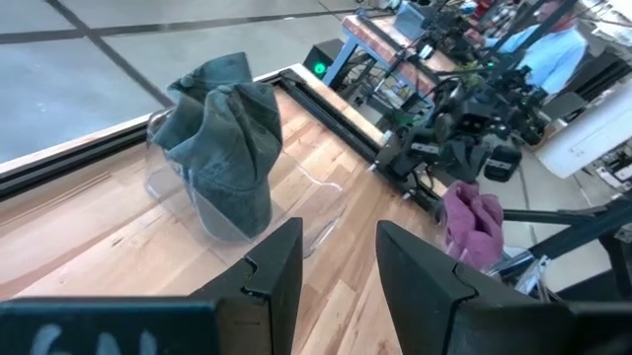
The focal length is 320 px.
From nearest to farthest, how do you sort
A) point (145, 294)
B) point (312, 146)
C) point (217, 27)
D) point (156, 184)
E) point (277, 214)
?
1. point (145, 294)
2. point (156, 184)
3. point (277, 214)
4. point (312, 146)
5. point (217, 27)

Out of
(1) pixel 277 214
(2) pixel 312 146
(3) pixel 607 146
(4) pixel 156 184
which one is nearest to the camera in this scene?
(4) pixel 156 184

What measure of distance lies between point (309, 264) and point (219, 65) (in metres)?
0.33

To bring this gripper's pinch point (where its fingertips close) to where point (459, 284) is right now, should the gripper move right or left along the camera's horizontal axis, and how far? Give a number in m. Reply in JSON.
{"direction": "right", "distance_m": 0.018}

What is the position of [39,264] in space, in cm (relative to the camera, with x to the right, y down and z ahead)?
(-28.6, 8.7, 32.4)

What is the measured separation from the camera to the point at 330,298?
0.48 meters

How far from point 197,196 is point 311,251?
8.37 inches

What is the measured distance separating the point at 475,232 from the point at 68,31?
7.855ft

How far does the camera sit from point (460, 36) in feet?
6.97

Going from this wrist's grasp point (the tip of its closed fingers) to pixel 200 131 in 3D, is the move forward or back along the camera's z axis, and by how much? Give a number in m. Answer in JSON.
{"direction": "forward", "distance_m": 0.230}

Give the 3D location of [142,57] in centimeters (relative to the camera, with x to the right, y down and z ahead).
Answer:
(-114.5, -80.1, 206.7)

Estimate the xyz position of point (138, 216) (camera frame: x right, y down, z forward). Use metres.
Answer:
(-0.232, 0.047, 0.410)

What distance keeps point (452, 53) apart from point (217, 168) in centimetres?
221.0

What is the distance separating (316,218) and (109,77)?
6.009 feet

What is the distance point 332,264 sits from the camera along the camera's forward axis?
0.53 m

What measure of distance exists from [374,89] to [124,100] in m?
2.08

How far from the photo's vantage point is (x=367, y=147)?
0.86 metres

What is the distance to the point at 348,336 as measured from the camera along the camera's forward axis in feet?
1.50

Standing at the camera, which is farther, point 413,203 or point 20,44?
point 20,44

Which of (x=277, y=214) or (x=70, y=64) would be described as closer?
(x=277, y=214)

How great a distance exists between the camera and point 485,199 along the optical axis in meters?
0.59

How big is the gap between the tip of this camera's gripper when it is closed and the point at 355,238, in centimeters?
49.7

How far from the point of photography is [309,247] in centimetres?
52.5

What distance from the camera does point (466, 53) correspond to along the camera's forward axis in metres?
2.16

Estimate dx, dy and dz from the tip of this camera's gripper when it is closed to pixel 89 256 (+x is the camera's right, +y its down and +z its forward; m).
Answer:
(-0.265, 0.066, 0.242)

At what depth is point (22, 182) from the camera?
35.8cm

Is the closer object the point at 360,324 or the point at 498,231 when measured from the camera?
the point at 360,324
